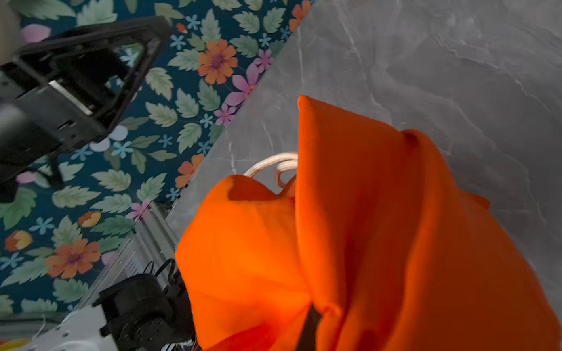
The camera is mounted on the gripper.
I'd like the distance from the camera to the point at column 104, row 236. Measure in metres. 0.726
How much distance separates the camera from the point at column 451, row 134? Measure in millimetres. 367
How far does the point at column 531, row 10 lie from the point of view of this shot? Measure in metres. 0.347
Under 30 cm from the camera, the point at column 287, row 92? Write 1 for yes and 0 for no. 0
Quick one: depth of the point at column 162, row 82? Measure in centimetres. 64.4
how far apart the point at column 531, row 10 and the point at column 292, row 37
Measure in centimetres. 49.7
